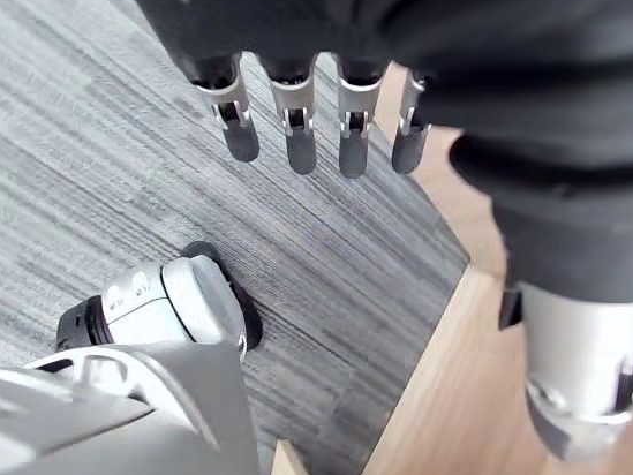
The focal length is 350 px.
The depth of the wooden panel near column 423, row 453 is 619 millimeters.
Of the point at column 304, row 311 and the point at column 85, row 385, the one sitting further away is the point at column 304, row 311.
Going straight from the point at column 518, row 166 to the wooden panel near column 423, row 453 covers 717 millimeters.
Comparing how far the point at column 432, row 447 and the point at column 575, row 72 are from the camera, the nearer is the point at column 575, row 72.
